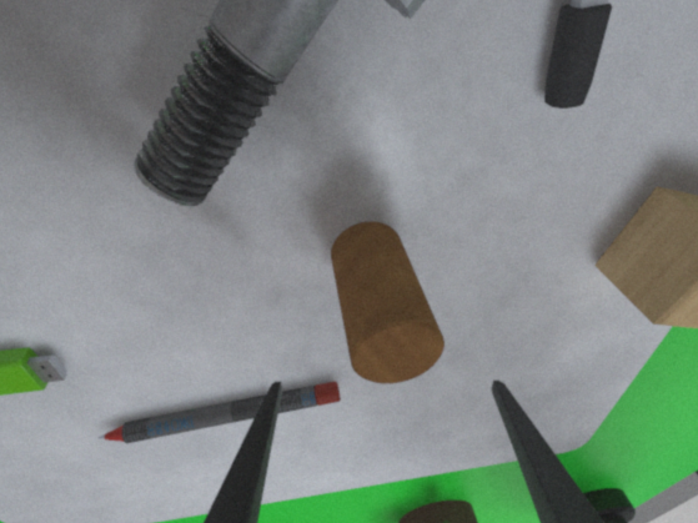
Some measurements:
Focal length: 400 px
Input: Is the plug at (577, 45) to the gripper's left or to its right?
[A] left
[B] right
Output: [B]
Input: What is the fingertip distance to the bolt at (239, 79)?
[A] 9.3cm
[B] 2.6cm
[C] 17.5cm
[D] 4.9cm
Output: [A]
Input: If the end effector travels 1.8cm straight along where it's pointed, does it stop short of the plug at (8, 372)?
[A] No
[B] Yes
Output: [B]
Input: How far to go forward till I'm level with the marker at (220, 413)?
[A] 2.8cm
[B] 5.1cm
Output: [B]
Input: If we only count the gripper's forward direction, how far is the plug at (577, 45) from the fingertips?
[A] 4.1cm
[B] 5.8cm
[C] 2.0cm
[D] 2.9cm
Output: [A]
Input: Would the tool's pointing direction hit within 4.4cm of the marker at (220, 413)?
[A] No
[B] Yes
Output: [A]
